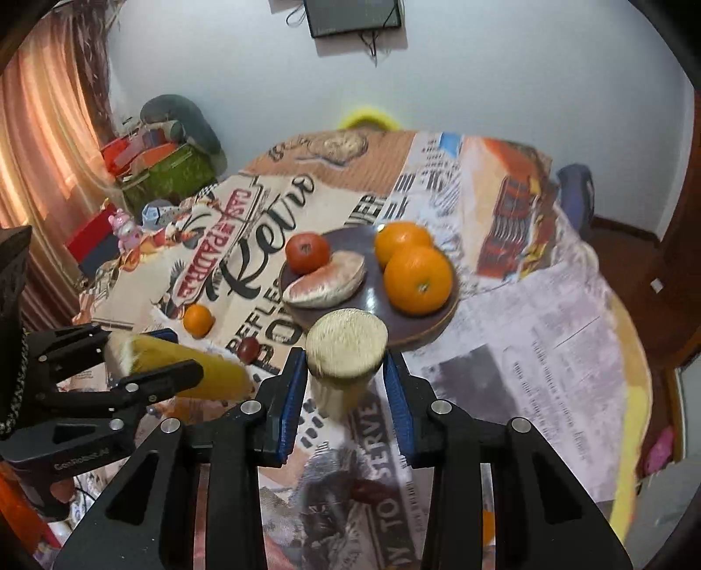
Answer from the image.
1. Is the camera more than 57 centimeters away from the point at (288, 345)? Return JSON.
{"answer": false}
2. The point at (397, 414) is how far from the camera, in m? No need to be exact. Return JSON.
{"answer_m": 0.09}
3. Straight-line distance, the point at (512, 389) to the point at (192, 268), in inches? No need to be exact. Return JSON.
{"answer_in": 16}
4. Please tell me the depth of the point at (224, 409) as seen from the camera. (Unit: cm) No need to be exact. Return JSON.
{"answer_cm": 21}
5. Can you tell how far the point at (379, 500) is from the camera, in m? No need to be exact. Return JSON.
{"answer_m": 0.15}
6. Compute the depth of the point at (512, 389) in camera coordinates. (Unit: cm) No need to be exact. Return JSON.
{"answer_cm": 19}
